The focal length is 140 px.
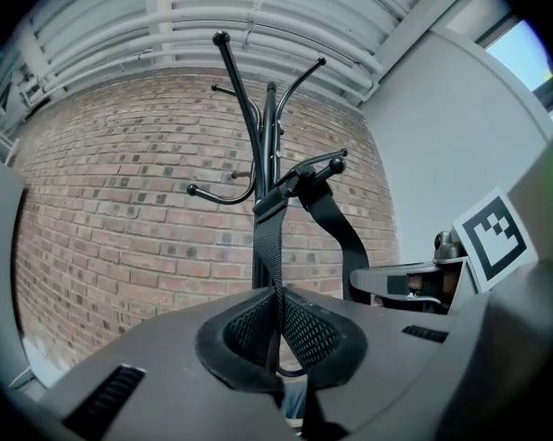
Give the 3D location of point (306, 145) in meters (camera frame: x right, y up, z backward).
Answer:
(0.162, 0.401, -0.690)

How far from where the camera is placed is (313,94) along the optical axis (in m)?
0.875

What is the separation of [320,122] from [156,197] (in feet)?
3.264

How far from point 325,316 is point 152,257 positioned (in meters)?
0.555

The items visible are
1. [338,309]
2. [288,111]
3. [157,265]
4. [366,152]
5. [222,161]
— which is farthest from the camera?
[366,152]

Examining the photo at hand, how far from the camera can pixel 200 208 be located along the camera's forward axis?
0.468 meters

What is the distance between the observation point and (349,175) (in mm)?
738

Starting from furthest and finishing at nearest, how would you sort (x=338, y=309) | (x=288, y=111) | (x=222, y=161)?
1. (x=288, y=111)
2. (x=222, y=161)
3. (x=338, y=309)

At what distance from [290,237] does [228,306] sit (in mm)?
474

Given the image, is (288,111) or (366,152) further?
(366,152)

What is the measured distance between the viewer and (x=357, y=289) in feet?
0.466

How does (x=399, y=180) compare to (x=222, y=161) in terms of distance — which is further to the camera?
(x=399, y=180)

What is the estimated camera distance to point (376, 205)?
2.497 ft

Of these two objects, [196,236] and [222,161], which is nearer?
[196,236]

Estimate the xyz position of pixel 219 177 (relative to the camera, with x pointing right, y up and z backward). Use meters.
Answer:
(-0.224, 0.170, -0.513)

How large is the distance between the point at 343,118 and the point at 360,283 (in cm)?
125.6

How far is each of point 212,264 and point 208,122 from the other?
2.105 feet

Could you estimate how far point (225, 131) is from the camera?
1.865 feet

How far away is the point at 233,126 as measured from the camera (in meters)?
0.586

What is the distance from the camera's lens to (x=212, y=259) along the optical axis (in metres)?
0.444

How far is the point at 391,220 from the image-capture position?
0.781 metres

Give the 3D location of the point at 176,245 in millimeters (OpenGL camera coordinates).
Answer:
(-342, -85, -416)

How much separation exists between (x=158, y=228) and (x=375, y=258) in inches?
39.76
